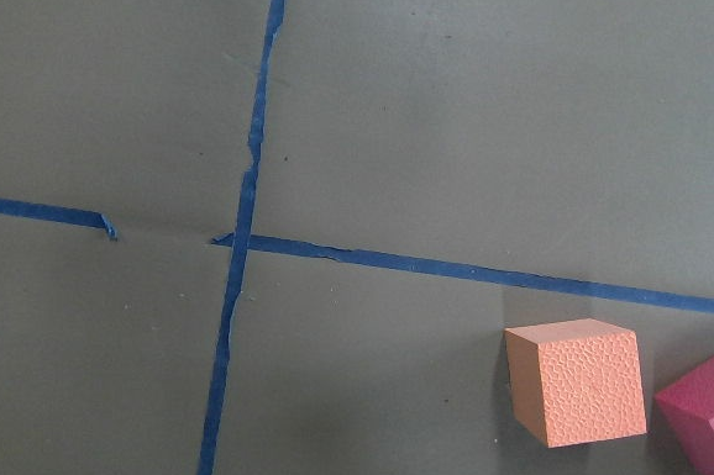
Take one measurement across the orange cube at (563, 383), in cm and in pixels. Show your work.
True size ≈ 8.1 cm
Opposite edges: (510, 390), (640, 375)
Apparent size = sqrt((640 - 510)^2 + (390 - 375)^2) = 131 px
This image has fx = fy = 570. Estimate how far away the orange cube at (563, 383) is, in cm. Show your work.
Distance = focal length * true size / apparent size = 570 * 8.1 / 131 = 35.2 cm
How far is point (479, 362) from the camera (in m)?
0.383
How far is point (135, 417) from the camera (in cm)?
36.5
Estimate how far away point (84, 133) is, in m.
0.364
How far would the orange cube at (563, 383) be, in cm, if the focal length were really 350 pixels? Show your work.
Distance = focal length * true size / apparent size = 350 * 8.1 / 131 = 21.6 cm
